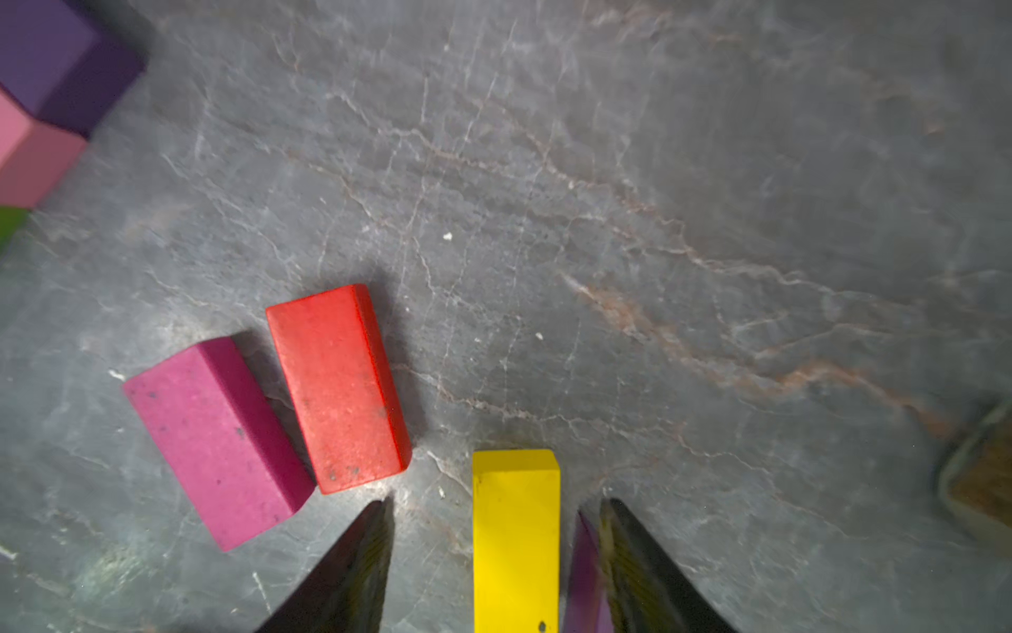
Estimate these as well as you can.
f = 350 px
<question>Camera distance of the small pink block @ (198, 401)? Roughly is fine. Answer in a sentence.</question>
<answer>In camera coordinates, the small pink block @ (198, 401) has a depth of 11 centimeters.</answer>
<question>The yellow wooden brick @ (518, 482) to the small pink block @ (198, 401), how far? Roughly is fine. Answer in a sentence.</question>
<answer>The direct distance between the yellow wooden brick @ (518, 482) and the small pink block @ (198, 401) works out to 11 centimeters.</answer>
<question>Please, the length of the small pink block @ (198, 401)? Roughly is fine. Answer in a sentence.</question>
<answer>A ruler laid along the small pink block @ (198, 401) would read about 6 centimeters.</answer>
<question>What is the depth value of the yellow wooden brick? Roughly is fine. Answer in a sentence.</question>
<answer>The distance from the camera to the yellow wooden brick is 12 centimeters.</answer>
